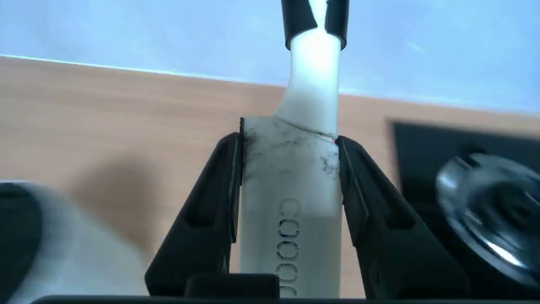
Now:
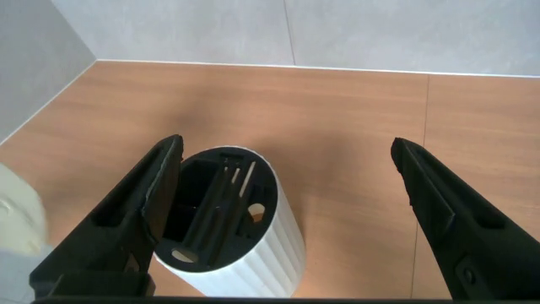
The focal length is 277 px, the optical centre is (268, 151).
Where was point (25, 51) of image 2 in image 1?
out of view
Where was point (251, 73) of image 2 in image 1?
[126, 80]
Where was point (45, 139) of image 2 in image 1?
out of view
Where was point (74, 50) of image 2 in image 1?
out of view
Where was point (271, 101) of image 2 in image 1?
[146, 114]
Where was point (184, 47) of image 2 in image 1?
[40, 43]
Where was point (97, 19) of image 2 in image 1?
out of view
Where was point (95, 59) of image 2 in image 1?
out of view
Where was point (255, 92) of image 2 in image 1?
[129, 103]
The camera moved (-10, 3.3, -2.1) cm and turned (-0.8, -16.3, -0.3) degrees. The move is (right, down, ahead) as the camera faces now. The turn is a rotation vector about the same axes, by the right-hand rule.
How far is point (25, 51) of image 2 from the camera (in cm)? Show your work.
In image 1: out of view, so can't triangulate
Depth by eye ≈ 84.6 cm
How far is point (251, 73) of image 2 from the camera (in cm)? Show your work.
In image 1: (126, 80)
Lens distortion: small
Without the rotation = (126, 80) rotated by (0.8, 16.3, 0.3) degrees = (215, 82)
Shift in x = 215 - 251 = -36 px
Pixels from centre = 215 - 268 = -53 px
Depth = (focal length · move right - pixels from centre · move ahead) / shift = (277 · (-10) - (-53) · (-2.1)) / (-36) = (-2770 - 111.3) / (-36) = -2881.3 / (-36) = 80.0 cm
